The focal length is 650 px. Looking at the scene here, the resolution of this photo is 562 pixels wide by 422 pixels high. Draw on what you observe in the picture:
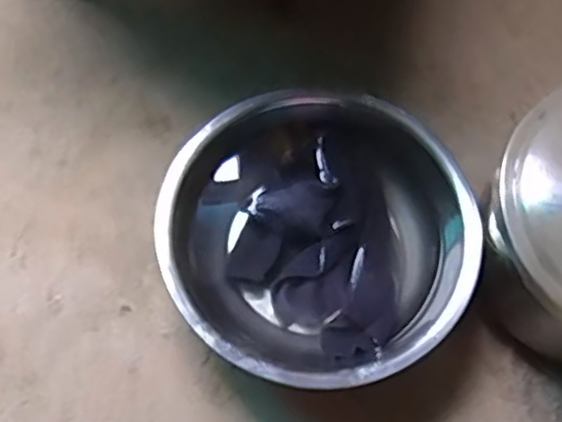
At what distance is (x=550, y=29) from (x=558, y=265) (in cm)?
44.2

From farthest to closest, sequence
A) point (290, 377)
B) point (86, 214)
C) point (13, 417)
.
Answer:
point (86, 214) → point (13, 417) → point (290, 377)

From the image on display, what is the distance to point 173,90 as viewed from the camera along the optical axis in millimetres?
797

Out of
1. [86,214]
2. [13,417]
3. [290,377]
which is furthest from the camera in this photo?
[86,214]

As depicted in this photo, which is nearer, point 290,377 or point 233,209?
point 290,377

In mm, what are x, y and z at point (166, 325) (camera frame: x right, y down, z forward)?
(-123, 123, 703)

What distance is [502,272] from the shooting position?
0.64 metres

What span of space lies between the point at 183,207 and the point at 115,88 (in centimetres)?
22.4

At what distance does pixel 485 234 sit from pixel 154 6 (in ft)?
1.62

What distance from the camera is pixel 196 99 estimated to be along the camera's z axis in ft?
2.61

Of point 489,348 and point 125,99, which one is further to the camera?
point 125,99

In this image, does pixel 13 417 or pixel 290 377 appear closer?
pixel 290 377

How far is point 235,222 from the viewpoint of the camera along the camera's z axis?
720 millimetres

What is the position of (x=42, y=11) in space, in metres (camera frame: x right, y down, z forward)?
(-0.305, -0.255, 0.834)

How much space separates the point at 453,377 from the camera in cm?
69.8

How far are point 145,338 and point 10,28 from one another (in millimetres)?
436

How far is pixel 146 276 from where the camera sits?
719 mm

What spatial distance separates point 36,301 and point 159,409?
180mm

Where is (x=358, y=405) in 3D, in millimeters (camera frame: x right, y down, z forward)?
(80, 203, 685)

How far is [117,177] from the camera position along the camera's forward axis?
0.76 meters

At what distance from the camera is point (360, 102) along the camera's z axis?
0.71 meters

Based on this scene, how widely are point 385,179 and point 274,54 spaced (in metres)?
0.21

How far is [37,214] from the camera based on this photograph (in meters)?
0.74
